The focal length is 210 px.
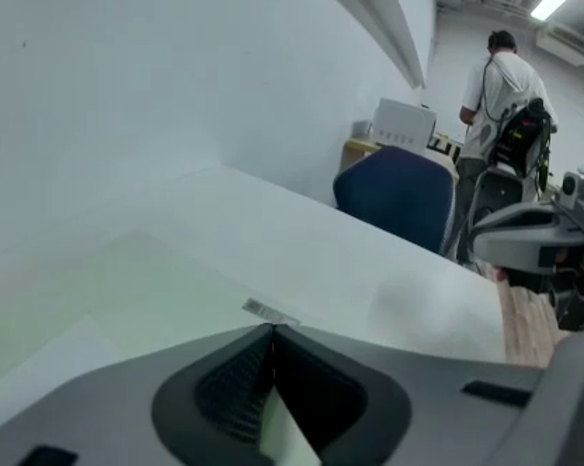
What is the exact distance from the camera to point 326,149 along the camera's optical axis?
0.960 metres

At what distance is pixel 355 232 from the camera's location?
1.071 ft

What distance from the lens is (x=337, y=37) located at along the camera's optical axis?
650 millimetres

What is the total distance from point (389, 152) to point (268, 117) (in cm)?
44.0

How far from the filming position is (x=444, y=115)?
321.0 cm

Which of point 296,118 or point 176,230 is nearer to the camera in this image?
point 176,230

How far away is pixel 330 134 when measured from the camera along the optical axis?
3.056 feet

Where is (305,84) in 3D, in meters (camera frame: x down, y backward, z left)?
(-0.497, -0.626, -0.055)

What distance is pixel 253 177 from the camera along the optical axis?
1.437 ft

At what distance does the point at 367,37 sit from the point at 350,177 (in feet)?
2.779

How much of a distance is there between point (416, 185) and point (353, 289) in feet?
1.767

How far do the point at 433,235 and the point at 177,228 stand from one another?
62.9cm

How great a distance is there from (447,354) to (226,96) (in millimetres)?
575

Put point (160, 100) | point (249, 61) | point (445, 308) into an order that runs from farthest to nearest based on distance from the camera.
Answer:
point (249, 61) → point (160, 100) → point (445, 308)

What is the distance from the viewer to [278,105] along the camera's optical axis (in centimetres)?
56.8

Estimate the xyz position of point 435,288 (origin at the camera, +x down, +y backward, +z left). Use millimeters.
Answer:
(73, -251, -189)

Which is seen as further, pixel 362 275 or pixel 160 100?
pixel 160 100

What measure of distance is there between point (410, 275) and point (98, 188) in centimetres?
49.9

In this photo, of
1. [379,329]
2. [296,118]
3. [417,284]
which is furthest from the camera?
[296,118]

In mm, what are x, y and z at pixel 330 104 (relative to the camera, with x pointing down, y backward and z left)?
(-546, -820, -175)

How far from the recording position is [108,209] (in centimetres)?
28.0

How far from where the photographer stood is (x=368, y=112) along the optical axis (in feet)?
4.199

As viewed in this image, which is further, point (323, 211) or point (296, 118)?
point (296, 118)
